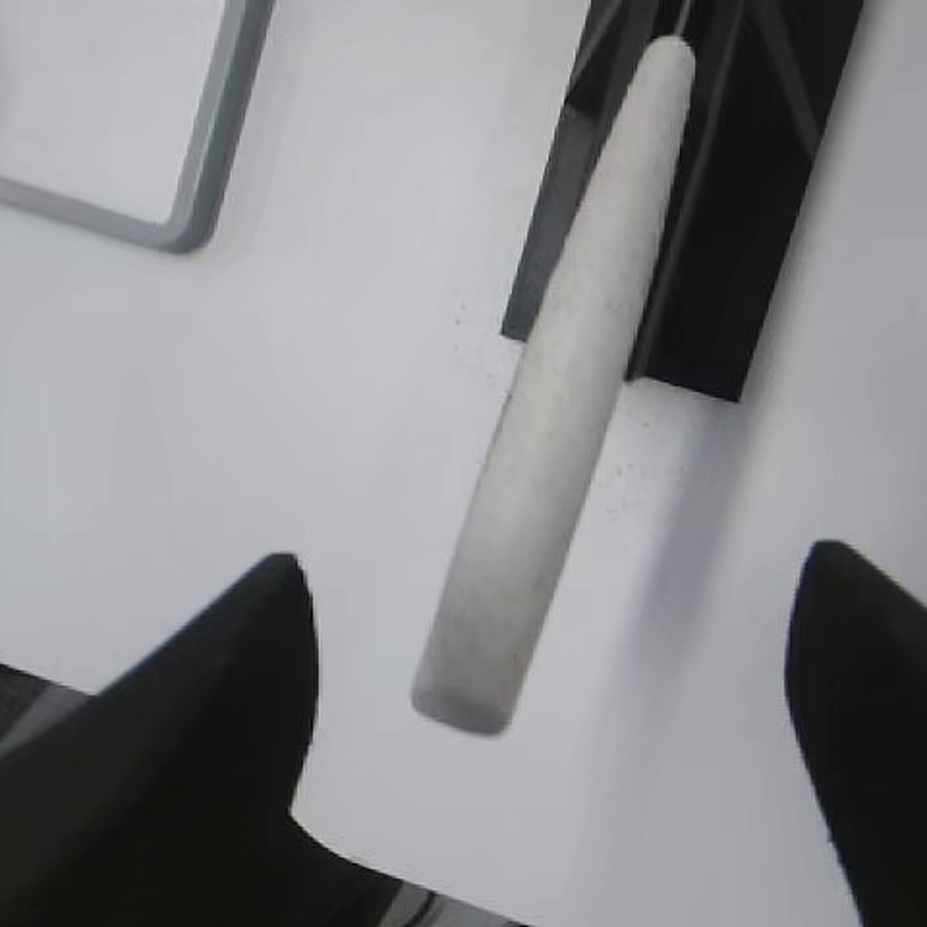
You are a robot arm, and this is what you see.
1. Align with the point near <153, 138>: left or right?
Left, as far as I can tell.
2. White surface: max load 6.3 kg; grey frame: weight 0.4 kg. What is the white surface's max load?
6.3 kg
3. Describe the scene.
A long, pale tapered object lies with its narrow end over a black holder on a white surface. Part of a grey frame with a rounded corner is at the upper left. Two dark gripper fingers reach in from the lower left and lower right.
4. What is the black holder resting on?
A white surface
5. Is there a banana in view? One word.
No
